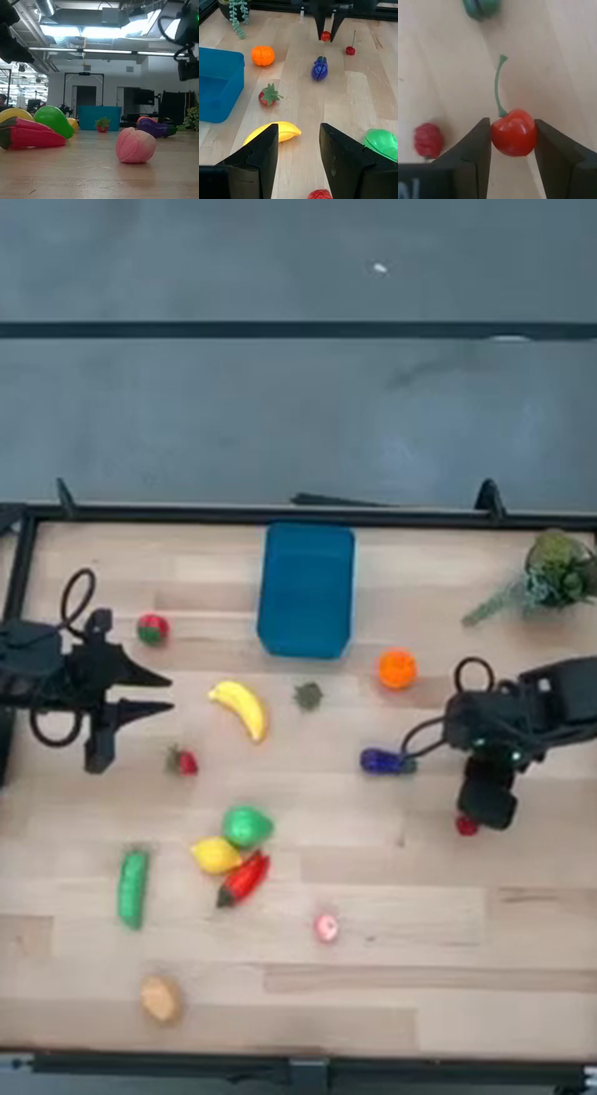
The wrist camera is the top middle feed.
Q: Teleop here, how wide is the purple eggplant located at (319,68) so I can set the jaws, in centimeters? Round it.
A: 3 cm
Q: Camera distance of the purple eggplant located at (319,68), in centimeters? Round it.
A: 36 cm
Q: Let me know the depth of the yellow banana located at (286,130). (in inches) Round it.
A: 10 in
